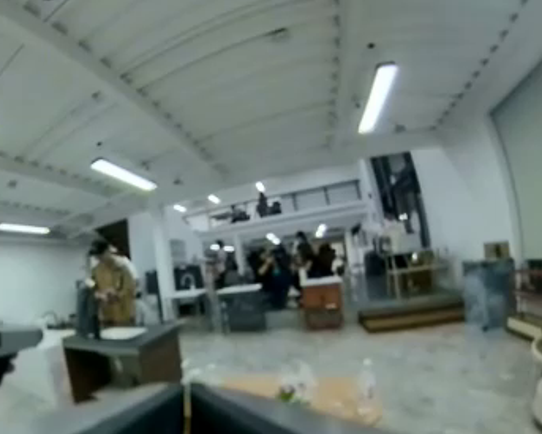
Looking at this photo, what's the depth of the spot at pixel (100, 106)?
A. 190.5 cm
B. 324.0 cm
A
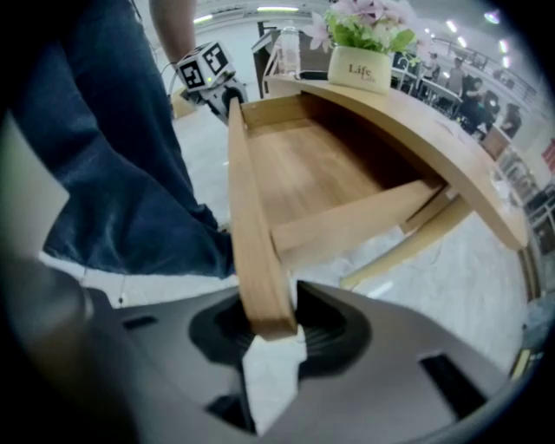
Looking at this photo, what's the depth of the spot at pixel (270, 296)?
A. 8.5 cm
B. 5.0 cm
A
